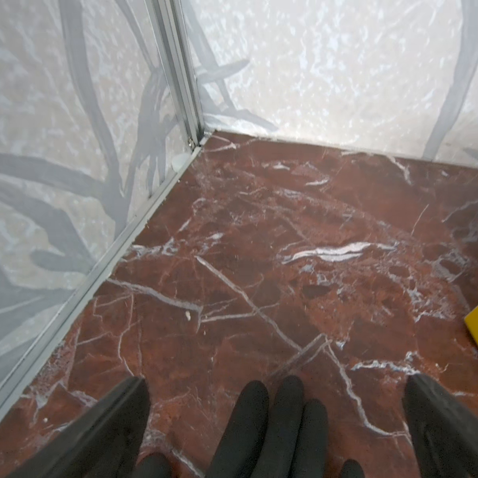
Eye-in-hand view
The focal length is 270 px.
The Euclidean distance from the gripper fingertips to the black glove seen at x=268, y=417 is 11.4 cm.
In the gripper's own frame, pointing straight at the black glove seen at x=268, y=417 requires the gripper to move down.
